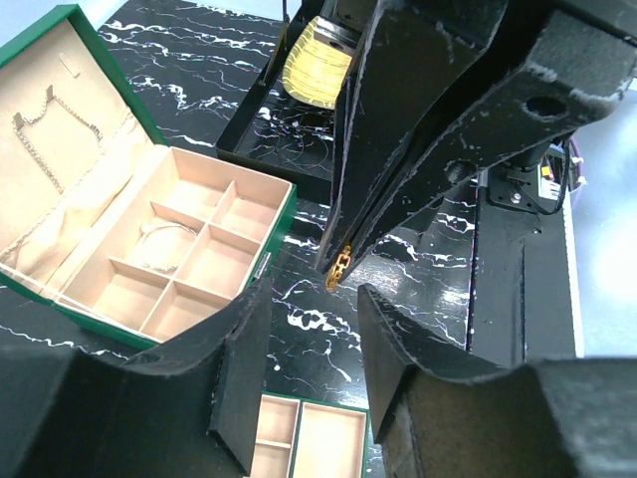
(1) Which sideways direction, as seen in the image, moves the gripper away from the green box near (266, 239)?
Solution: Right
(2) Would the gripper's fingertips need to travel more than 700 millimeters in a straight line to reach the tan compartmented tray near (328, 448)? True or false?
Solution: False
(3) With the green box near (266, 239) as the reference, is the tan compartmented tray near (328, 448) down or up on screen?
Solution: Down
